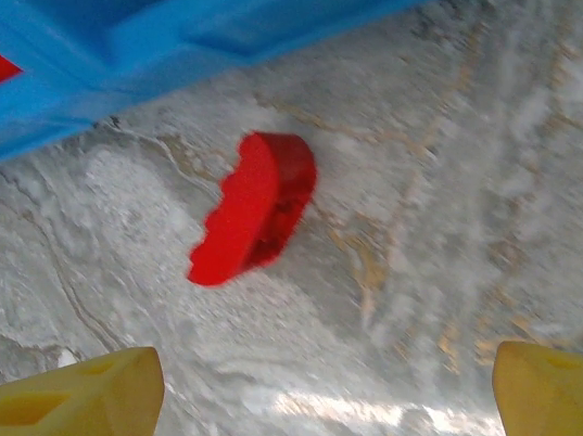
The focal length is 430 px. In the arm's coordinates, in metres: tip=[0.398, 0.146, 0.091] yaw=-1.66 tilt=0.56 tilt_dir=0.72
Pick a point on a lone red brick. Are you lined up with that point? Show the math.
Lone red brick: at (252, 208)
Going straight down, the gripper lands at: (407, 287)
Offset right in the image ≈ -0.045 m
Offset up in the image ≈ 0.032 m
Image right, in the arm's axes = (cos(yaw), sin(yaw)) = (cos(-1.66), sin(-1.66)) = (-0.089, -0.996)
Image up, in the arm's axes = (-sin(yaw), cos(yaw)) = (0.996, -0.089)
Move = offset right × image right + offset up × image up = -0.045 × (-0.089, -0.996) + 0.032 × (0.996, -0.089) = (0.036, 0.042) m
New position = tip + move = (0.398, 0.146) + (0.036, 0.042) = (0.434, 0.188) m
Length of the move = √(0.036² + 0.042²) = 0.055 m
Lined up (within 0.02 m)? 0.055 ≥ 0.02, so no
